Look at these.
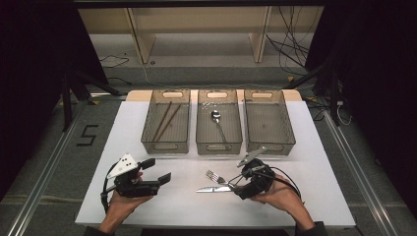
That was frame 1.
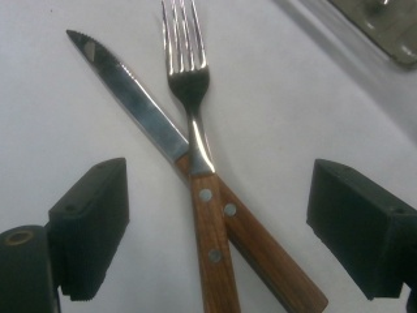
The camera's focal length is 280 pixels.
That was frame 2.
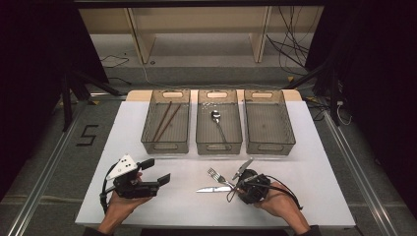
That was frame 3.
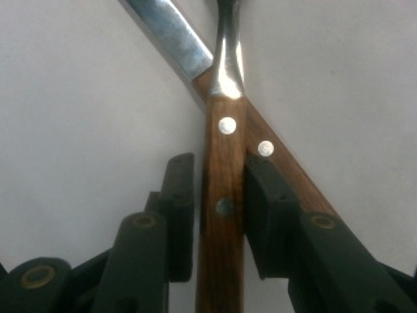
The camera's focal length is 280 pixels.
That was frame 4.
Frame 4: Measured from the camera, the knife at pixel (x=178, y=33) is 11.2 centimeters away.
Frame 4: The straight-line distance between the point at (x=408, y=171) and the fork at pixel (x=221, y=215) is 8.8 centimeters.
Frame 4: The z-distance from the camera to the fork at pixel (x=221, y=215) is 8.2 centimeters.
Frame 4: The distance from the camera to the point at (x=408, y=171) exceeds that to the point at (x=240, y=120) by 3.3 centimeters.
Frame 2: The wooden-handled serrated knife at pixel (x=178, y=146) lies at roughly 15.4 centimeters from the camera.
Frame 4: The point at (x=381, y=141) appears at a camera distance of 12.0 centimeters.
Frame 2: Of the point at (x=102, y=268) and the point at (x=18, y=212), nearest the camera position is the point at (x=102, y=268).
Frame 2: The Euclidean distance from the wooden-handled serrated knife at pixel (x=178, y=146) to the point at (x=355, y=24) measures 12.5 centimeters.
